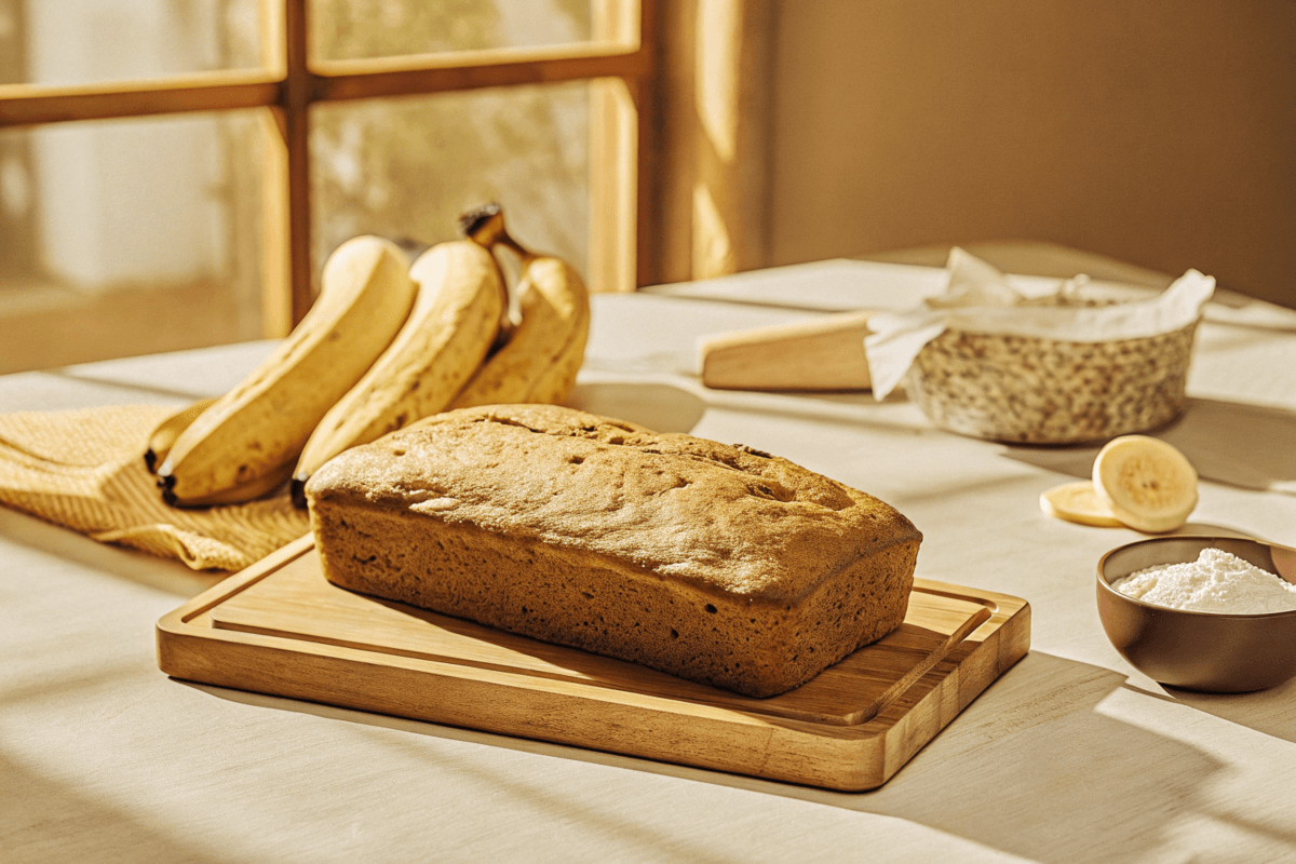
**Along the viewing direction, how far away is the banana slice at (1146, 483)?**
It's roughly 88.5 cm from the lens.

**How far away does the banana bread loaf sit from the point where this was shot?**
Estimated at 74.2 cm.

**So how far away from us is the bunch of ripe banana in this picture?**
Close to 94.0 cm.

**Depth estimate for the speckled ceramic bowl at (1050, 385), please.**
Maybe 95.9 cm.

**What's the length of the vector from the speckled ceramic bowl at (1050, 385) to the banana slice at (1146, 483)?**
That's roughly 8.9 cm.

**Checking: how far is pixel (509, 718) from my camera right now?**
Estimated at 73.0 cm.

